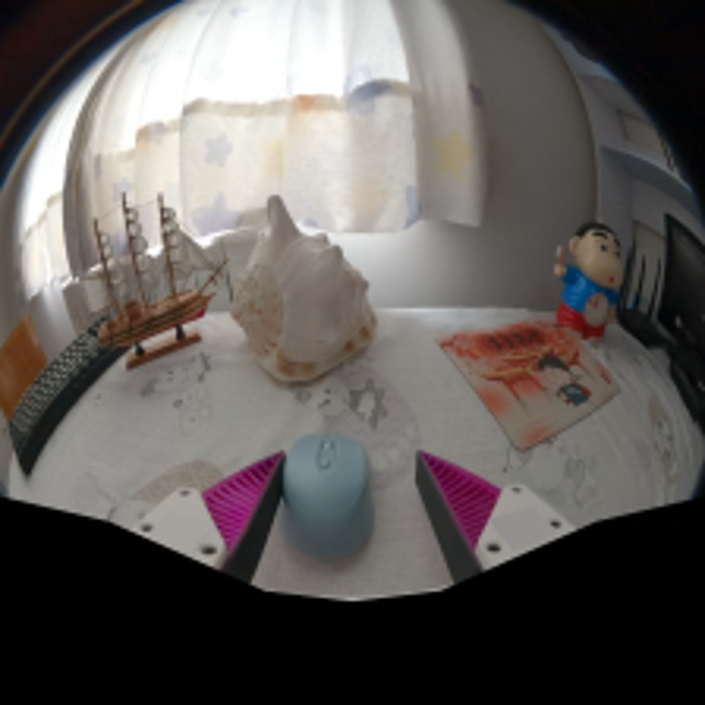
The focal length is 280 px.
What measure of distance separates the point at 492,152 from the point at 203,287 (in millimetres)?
666

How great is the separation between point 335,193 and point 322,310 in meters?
0.324

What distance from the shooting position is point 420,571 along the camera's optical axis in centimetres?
13.2

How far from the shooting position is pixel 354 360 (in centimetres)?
32.7

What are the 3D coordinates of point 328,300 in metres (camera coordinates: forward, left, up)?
(0.269, 0.024, 0.050)

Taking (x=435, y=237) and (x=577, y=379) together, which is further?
(x=435, y=237)

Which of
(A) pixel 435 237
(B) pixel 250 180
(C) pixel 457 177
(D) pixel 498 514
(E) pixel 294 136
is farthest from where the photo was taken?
(A) pixel 435 237

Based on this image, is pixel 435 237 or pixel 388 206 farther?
pixel 435 237

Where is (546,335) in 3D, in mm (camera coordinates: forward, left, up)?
(368, -316, 26)

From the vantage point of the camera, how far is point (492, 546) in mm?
61

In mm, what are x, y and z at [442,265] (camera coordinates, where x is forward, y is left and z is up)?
(628, -219, 209)

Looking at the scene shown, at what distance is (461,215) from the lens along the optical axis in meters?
0.506

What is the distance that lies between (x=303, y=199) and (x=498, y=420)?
492 mm

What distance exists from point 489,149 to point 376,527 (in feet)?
2.372

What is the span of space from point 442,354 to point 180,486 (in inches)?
12.66

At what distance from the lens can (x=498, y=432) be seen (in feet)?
0.750

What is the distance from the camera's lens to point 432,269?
634 mm

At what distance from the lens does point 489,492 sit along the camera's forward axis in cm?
9.4

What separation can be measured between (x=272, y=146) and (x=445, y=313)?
509 millimetres

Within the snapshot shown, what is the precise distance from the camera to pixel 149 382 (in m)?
0.279

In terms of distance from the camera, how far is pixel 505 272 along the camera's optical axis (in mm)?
630

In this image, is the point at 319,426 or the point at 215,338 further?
the point at 215,338

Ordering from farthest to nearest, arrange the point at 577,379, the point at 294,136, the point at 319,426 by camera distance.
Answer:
the point at 294,136 → the point at 577,379 → the point at 319,426
